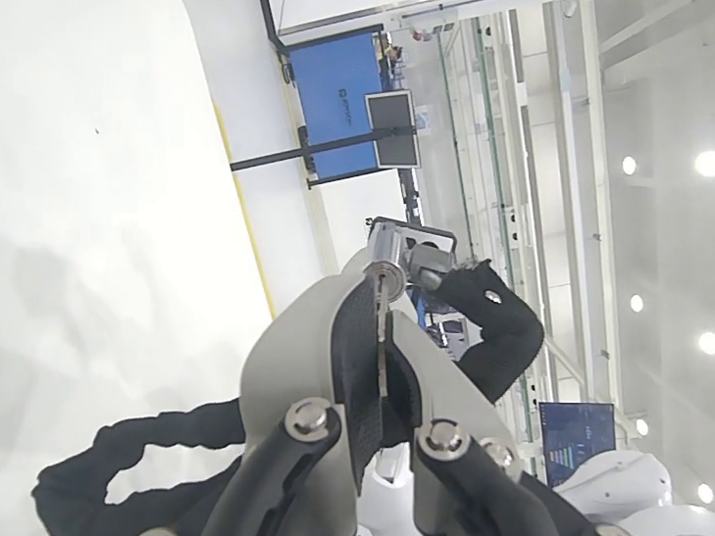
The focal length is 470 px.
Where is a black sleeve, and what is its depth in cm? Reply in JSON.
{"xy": [512, 332], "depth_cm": 19.7}
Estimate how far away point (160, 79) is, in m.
0.566
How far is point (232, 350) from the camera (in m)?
0.642
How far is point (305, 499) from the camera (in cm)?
8.8
